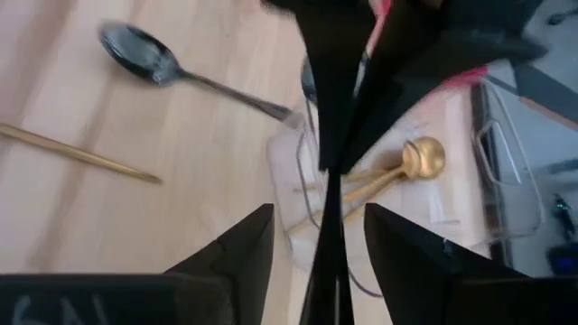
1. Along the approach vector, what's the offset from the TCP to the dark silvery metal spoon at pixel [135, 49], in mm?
Approximately 162 mm
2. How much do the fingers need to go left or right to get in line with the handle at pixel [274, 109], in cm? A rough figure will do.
3 cm left
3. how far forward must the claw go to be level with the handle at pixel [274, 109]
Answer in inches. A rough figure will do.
Approximately 8 in
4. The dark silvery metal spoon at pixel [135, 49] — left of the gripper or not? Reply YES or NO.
YES
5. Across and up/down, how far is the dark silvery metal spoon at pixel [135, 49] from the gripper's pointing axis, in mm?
139 mm left and 61 mm up
